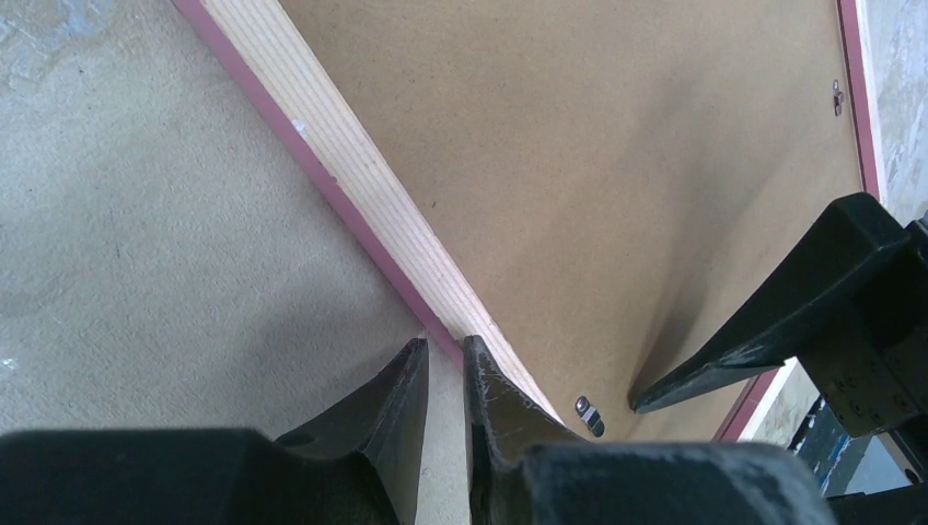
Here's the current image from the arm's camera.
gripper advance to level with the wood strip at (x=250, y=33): 3.6 centimeters.
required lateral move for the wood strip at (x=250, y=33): Left.
